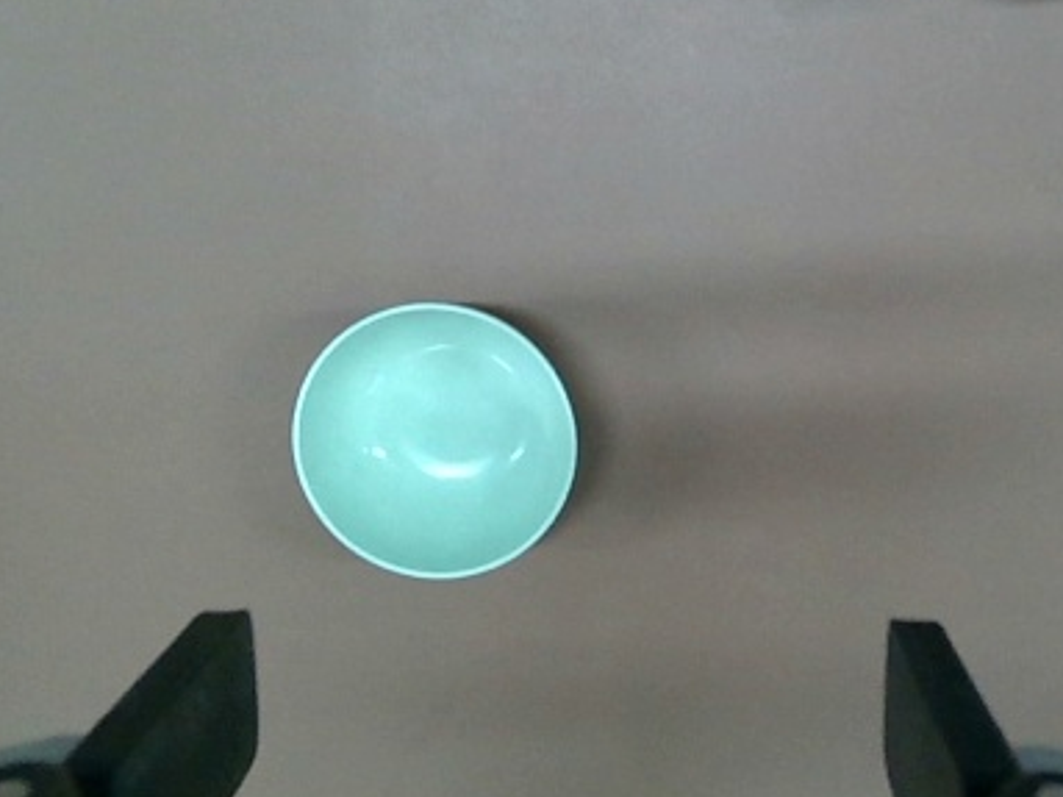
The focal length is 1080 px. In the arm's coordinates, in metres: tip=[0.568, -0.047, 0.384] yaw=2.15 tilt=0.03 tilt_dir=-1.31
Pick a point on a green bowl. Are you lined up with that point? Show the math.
Green bowl: pixel (431, 420)
Going straight down, the gripper lands at: (644, 287)
Gap right in the image ≈ -0.110 m
Gap up in the image ≈ -0.068 m
Image right, in the arm's axes = (cos(yaw), sin(yaw)) = (cos(2.15), sin(2.15)) = (-0.547, 0.837)
Image up, in the arm's axes = (-sin(yaw), cos(yaw)) = (-0.837, -0.547)
Move = gap right × image right + gap up × image up = -0.110 × (-0.547, 0.837) + (-0.068) × (-0.837, -0.547) = (0.117, -0.055) m
New position = tip + move = (0.568, -0.047) + (0.117, -0.055) = (0.685, -0.102) m
Distance to move = √(0.117² + (-0.055)²) = 0.129 m
Lined up (within 0.02 m)? 0.129 ≥ 0.02, so no
